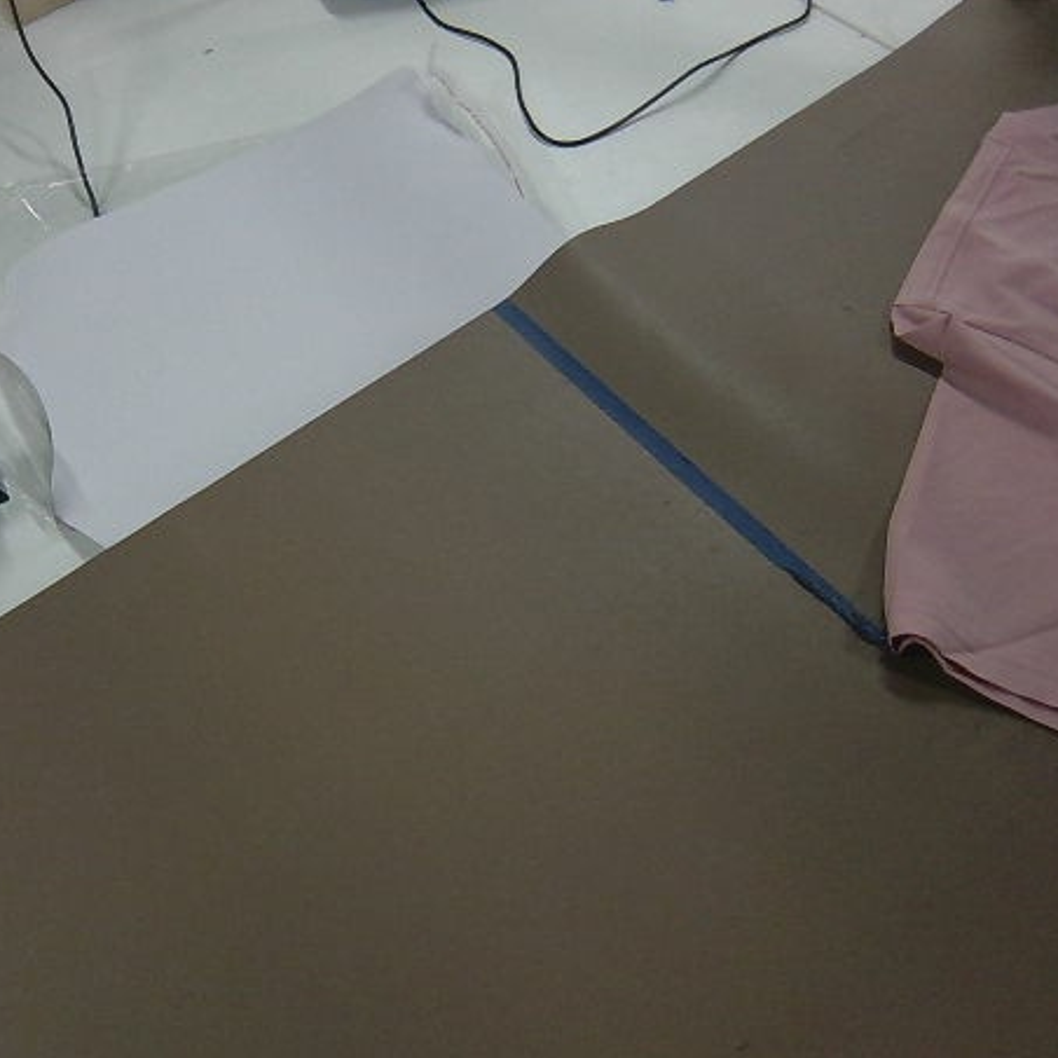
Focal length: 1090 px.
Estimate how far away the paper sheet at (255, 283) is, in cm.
72.1
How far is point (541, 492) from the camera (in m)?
0.484
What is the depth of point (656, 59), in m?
0.791
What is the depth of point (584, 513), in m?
0.476
